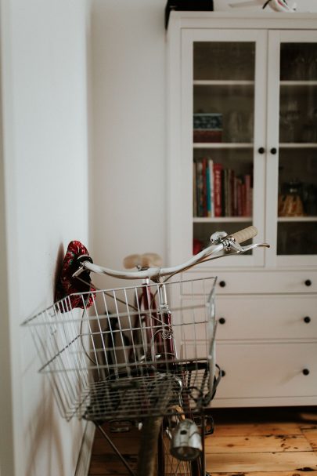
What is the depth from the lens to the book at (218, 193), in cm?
235.7
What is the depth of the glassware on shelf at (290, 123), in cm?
234.4
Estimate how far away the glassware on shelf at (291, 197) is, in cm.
237.5
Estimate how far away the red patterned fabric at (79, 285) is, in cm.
140.7
